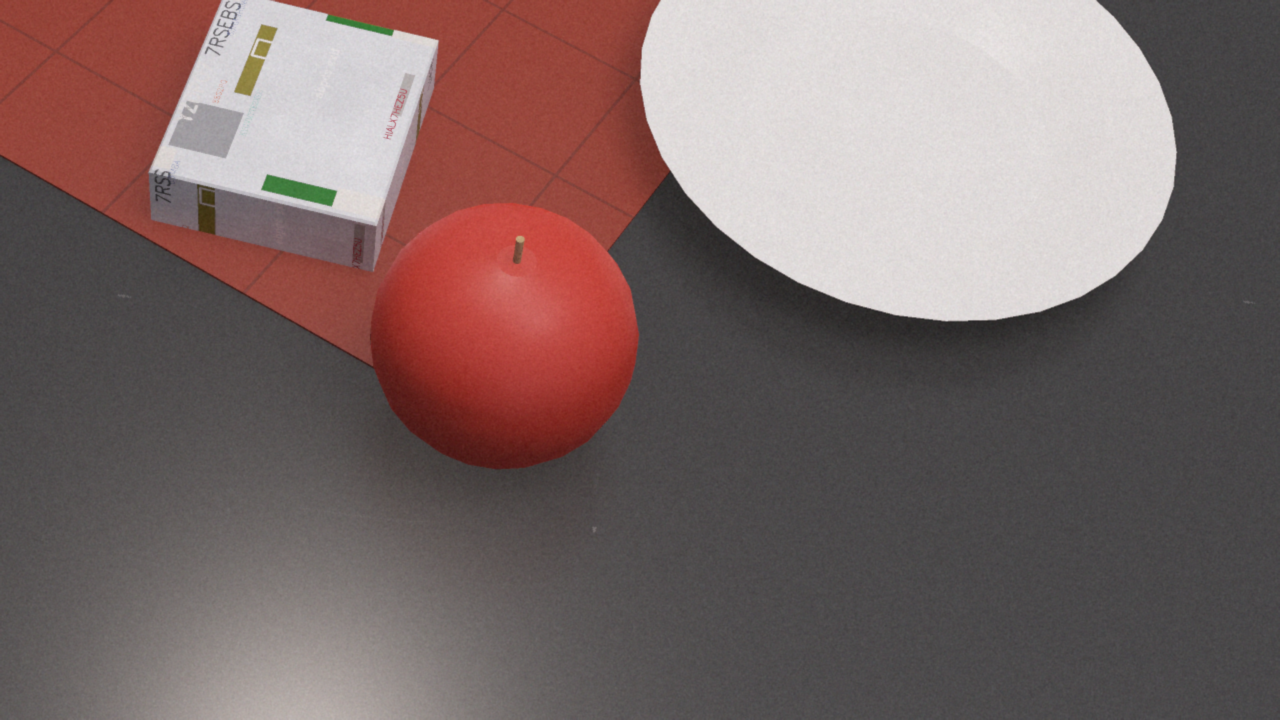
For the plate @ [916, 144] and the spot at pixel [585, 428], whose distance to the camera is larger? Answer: the plate @ [916, 144]
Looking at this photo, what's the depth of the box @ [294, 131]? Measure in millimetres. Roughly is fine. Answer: 722 mm
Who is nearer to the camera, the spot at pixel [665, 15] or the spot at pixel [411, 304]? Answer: the spot at pixel [411, 304]
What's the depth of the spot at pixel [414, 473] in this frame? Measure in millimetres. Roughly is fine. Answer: 684 mm
